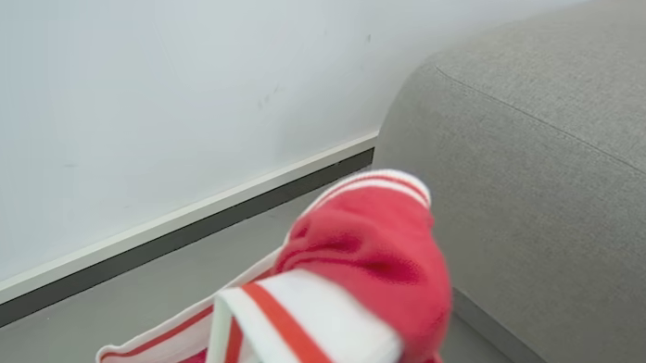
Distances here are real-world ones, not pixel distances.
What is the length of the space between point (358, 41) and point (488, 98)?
335 millimetres

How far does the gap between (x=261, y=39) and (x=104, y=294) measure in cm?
42.2

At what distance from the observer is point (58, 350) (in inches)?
21.47

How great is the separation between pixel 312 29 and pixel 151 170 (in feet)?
1.005

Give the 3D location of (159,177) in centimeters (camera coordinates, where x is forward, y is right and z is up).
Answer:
(63.7, -22.9, 0.5)

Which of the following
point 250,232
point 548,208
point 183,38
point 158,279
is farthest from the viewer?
point 250,232

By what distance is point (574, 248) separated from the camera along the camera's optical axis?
1.344ft

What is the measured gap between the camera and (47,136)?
516 mm

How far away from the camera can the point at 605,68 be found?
18.41 inches

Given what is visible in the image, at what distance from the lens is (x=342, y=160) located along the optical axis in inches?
34.28

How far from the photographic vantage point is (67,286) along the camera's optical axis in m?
0.612

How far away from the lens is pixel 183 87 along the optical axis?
23.63 inches

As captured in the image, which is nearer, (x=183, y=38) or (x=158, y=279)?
(x=183, y=38)

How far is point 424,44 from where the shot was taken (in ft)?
2.854

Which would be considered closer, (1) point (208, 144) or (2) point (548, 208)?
(2) point (548, 208)

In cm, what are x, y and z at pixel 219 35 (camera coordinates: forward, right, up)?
(60.2, -13.1, 18.2)

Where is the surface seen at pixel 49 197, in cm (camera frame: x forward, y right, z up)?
(54.7, -33.5, -1.9)

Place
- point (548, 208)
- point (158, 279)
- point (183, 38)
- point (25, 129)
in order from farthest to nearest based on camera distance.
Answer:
point (158, 279)
point (183, 38)
point (25, 129)
point (548, 208)

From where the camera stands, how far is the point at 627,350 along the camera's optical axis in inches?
15.35

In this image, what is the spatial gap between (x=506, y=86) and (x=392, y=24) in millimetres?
361

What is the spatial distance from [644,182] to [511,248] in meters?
0.131

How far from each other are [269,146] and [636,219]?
0.516 metres
